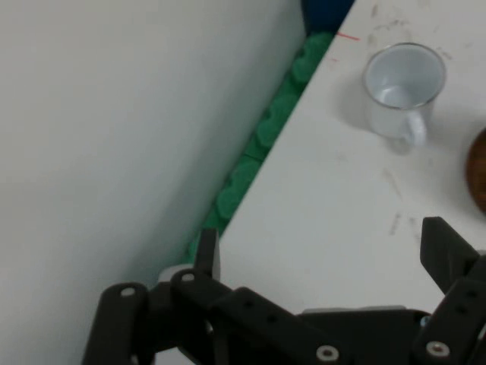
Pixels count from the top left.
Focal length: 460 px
Input: If a lid made to fit the white mug were put over the mug handle, would it be too small? Answer in JSON.
Output: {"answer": "no"}
Input: Cropping in from just one edge, from which edge, top or bottom, would the white mug survive longer than the mug handle? Answer in JSON.
Output: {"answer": "bottom"}
Input: Which way should the white mug slide to get farther from the centre of the photo, left or right? Answer in JSON.
Output: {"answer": "right"}
Input: Is it a mistake to think the white mug is smaller in real life than the mug handle? Answer in JSON.
Output: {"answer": "yes"}
